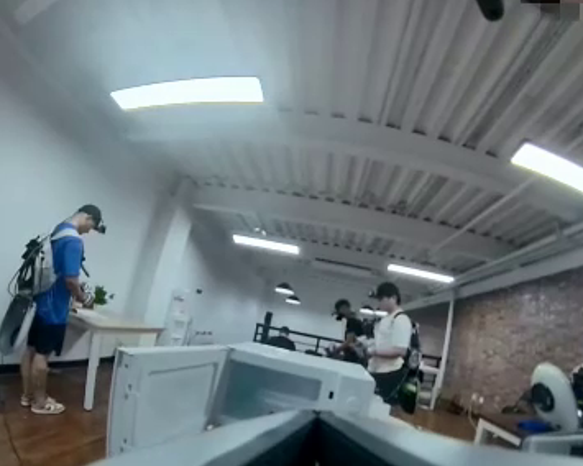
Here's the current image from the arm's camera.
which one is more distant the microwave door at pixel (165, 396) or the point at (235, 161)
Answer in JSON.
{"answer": "point at (235, 161)"}
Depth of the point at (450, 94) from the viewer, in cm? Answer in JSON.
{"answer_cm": 160.9}
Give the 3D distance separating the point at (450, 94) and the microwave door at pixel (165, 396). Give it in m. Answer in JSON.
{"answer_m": 2.331}
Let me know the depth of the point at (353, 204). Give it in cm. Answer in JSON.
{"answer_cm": 351.2}
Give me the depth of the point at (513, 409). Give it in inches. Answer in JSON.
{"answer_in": 70.4}
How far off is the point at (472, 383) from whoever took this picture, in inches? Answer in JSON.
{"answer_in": 121.1}
